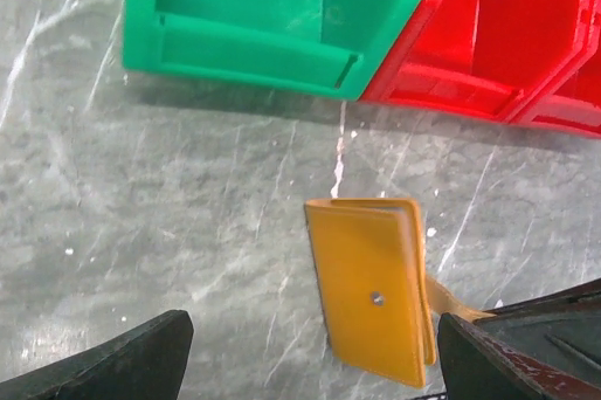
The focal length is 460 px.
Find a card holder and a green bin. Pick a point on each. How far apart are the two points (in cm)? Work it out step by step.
Card holder: at (377, 291), depth ~ 25.7 cm
Green bin: at (266, 35), depth ~ 20.7 cm
Offset across the image ~ 13.1 cm
Depth offset = 25.7 - 20.7 = 5.0 cm
Distance = sqrt(offset across the image**2 + depth offset**2) = sqrt(13.1**2 + 5.0**2) = 14.0 cm
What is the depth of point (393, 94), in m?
0.256
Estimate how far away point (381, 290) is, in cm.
25.3
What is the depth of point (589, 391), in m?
0.084
